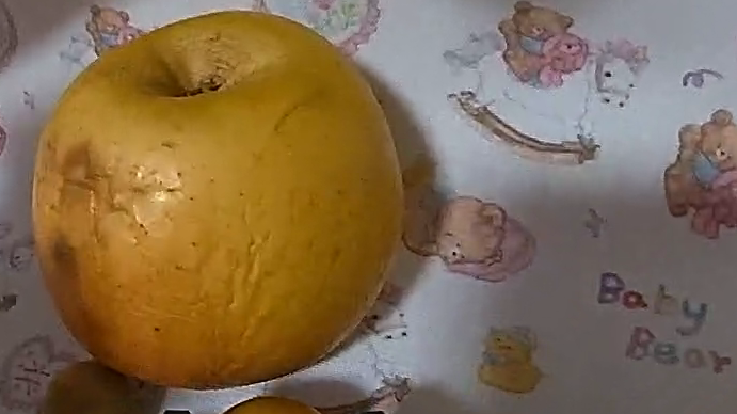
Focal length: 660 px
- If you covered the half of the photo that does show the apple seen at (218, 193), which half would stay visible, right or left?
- Right.
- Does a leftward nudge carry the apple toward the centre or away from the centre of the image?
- Away from the centre.
